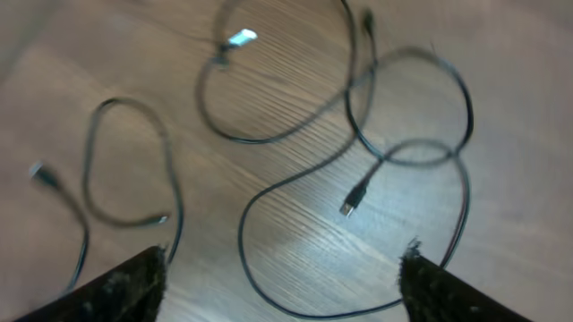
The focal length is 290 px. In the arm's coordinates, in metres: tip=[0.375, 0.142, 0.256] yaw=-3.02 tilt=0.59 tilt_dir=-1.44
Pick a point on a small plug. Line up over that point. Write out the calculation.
Small plug: pixel (354, 197)
Spot straight below the gripper: (287, 218)
Offset right in the picture ≈ 0.082 m
Offset up in the picture ≈ 0.026 m
Picture right, in the arm's axes = (cos(yaw), sin(yaw)) = (cos(-3.02), sin(-3.02)) = (-0.993, -0.121)
Picture up, in the arm's axes = (-sin(yaw), cos(yaw)) = (0.121, -0.993)
Move = offset right * picture right + offset up * picture up = 0.082 * (-0.993, -0.121) + 0.026 * (0.121, -0.993) = (-0.078, -0.036) m
Target = tip + move = (0.375, 0.142) + (-0.078, -0.036) = (0.297, 0.106) m
Distance to move = sqrt((-0.078)^2 + (-0.036)^2) = 0.086 m
Already lined up (within 0.02 m)? 0.086 >= 0.02, so no
